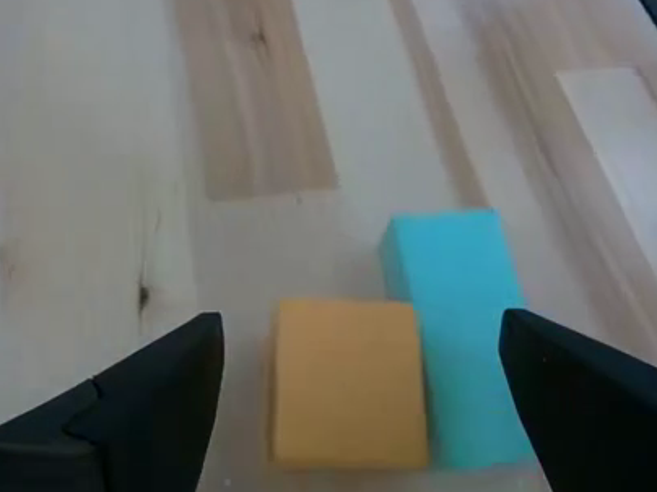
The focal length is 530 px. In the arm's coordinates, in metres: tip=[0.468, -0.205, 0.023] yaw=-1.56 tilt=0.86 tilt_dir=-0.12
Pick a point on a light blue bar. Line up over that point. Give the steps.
Light blue bar: at (454, 336)
Going straight down, the gripper lands at: (362, 335)
Error right in the image ≈ 0.022 m
Error up in the image ≈ 0.003 m
Image right, in the arm's axes = (cos(yaw), sin(yaw)) = (cos(-1.56), sin(-1.56)) = (0.011, -1.000)
Image up, in the arm's axes = (-sin(yaw), cos(yaw)) = (1.000, 0.011)
Move = error right × image right + error up × image up = 0.022 × (0.011, -1.000) + 0.003 × (1.000, 0.011) = (0.003, -0.022) m
Goal = tip + move = (0.468, -0.205) + (0.003, -0.022) = (0.471, -0.227) m
Length of the move = √(0.003² + (-0.022)²) = 0.022 m
Lined up already (within 0.02 m)? 0.022 ≥ 0.02, so no
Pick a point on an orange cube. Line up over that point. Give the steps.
Orange cube: at (347, 384)
Going straight down, the gripper lands at: (362, 335)
Error right in the image ≈ -0.005 m
Error up in the image ≈ -0.012 m
Image right, in the arm's axes = (cos(yaw), sin(yaw)) = (cos(-1.56), sin(-1.56)) = (0.011, -1.000)
Image up, in the arm's axes = (-sin(yaw), cos(yaw)) = (1.000, 0.011)
Move = error right × image right + error up × image up = -0.005 × (0.011, -1.000) + (-0.012) × (1.000, 0.011) = (-0.012, 0.005) m
Goal = tip + move = (0.468, -0.205) + (-0.012, 0.005) = (0.456, -0.200) m
Length of the move = √((-0.012)² + 0.005²) = 0.013 m
Lined up already (within 0.02 m)? 0.013 < 0.02, so yes
